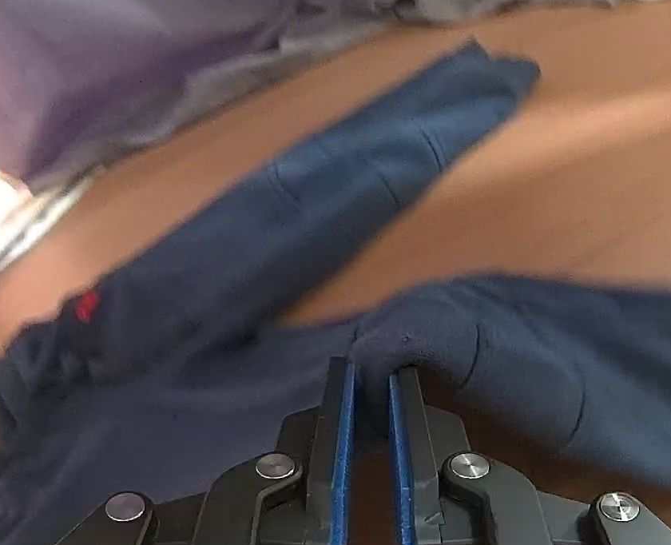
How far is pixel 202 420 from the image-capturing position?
0.816 feet

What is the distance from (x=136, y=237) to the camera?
40.9cm

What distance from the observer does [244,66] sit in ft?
1.512

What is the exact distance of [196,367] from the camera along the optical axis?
0.275 m

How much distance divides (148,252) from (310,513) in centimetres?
29.4

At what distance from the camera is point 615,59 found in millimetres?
321

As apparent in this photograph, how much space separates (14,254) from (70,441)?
339mm

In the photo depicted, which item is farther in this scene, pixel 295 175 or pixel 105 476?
pixel 295 175

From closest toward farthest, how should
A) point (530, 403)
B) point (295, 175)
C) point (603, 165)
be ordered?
point (530, 403) → point (603, 165) → point (295, 175)

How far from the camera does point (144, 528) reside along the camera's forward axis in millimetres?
66

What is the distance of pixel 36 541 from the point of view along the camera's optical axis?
0.721 feet

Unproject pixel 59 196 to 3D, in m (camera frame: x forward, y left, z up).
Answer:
(0.516, 0.327, 0.081)

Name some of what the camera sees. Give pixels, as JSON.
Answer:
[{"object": "pants", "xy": [563, 365]}]

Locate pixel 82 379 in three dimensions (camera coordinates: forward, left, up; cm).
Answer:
(30.1, 17.1, -7.5)

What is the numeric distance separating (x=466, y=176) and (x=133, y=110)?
376mm

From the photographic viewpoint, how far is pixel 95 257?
41.8 centimetres

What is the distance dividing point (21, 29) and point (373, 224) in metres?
0.361

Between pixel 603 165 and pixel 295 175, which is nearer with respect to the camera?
pixel 603 165
